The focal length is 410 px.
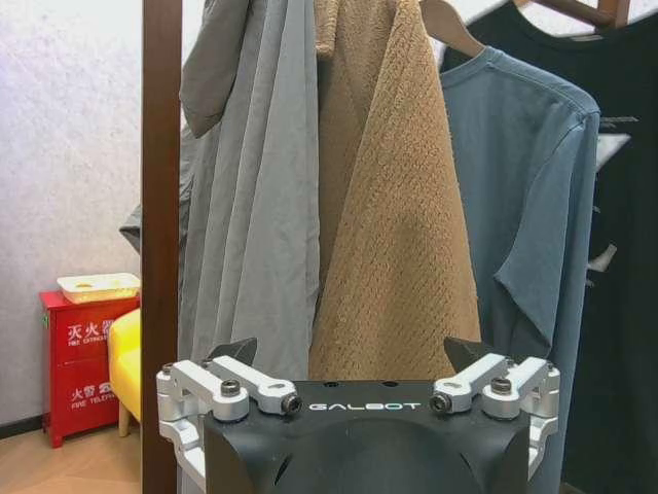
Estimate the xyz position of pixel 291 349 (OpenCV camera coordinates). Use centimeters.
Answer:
(-2.9, 7.1, 29.9)

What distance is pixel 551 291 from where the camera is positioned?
1.258ft

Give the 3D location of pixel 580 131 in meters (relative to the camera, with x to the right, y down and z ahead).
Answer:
(0.236, -0.114, 0.379)

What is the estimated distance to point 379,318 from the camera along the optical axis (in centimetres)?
28.4

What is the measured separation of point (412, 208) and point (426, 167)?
29mm

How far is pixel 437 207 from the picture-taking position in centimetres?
27.5

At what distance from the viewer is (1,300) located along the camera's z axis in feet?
4.458

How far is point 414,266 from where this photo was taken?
0.904 ft

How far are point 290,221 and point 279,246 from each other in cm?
2.0

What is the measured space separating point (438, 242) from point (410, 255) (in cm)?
2.0

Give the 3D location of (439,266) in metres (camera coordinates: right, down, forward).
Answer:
(0.074, 0.009, 0.274)

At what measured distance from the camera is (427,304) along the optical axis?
10.99 inches

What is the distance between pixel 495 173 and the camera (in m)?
0.427

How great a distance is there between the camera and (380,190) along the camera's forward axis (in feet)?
0.906

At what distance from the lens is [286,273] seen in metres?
0.299

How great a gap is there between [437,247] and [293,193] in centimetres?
11.2
